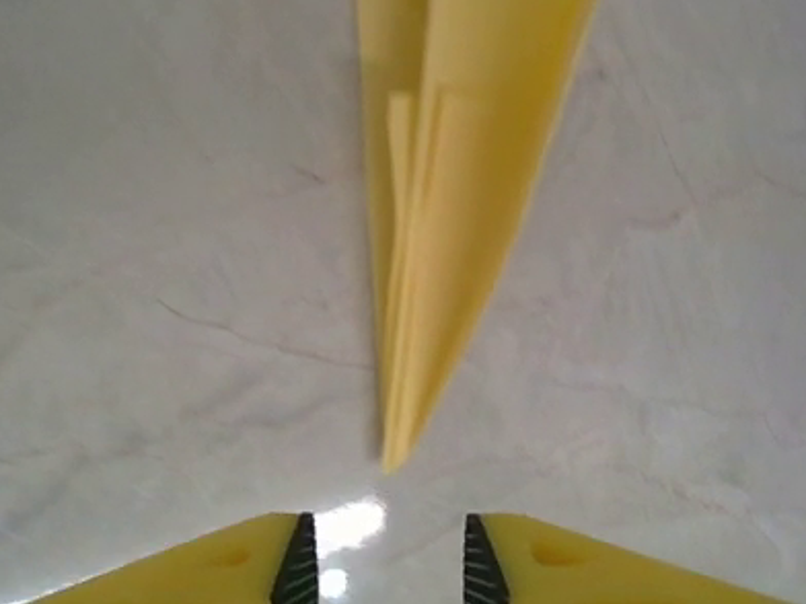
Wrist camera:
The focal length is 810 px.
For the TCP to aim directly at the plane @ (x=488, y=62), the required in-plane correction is 0.027 m right and 0.024 m up.
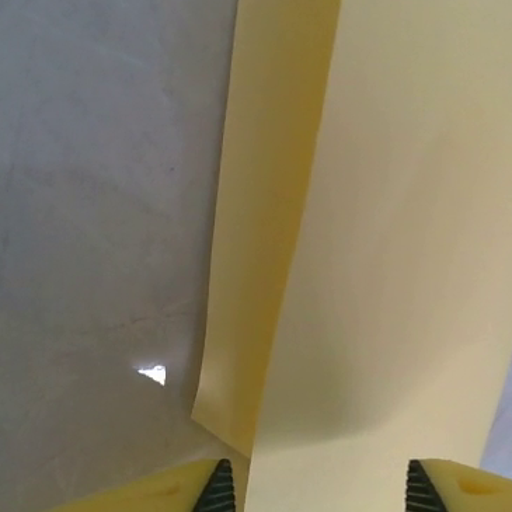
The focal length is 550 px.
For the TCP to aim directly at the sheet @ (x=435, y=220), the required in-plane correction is 0.022 m right and 0.037 m up.
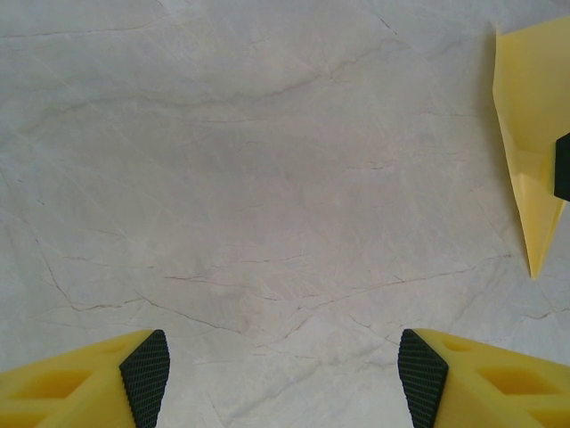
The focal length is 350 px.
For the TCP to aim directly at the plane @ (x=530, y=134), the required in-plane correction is 0.193 m right and 0.012 m up.
